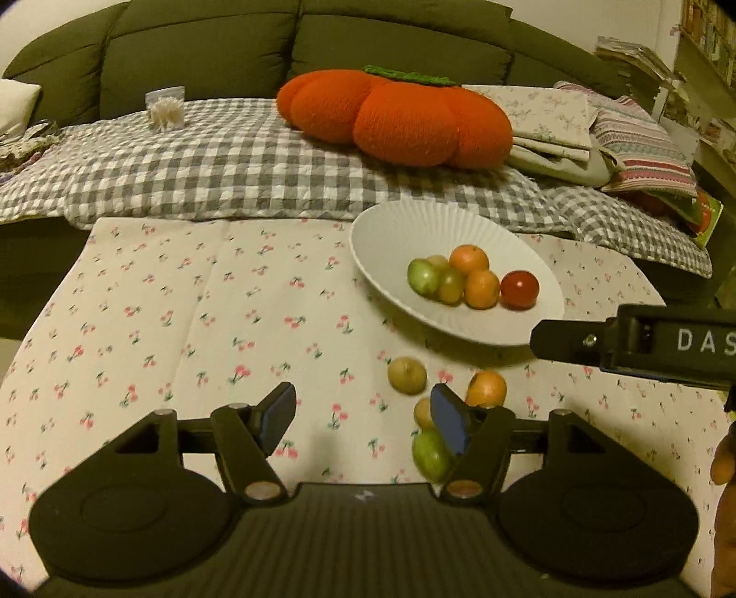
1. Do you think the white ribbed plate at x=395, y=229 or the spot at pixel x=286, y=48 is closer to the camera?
white ribbed plate at x=395, y=229
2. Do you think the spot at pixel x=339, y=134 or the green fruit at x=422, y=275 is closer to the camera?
green fruit at x=422, y=275
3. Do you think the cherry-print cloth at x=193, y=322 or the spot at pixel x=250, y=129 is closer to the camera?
cherry-print cloth at x=193, y=322
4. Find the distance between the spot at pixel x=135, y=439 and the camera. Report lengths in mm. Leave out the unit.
71
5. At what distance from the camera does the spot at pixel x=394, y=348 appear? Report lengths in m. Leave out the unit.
0.258
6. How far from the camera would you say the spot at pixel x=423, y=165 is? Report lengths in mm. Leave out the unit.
387
